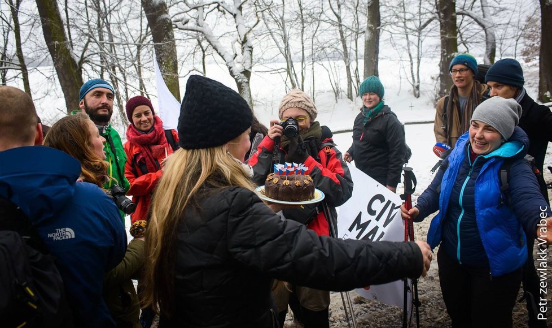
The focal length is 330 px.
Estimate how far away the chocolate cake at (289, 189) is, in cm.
226.0
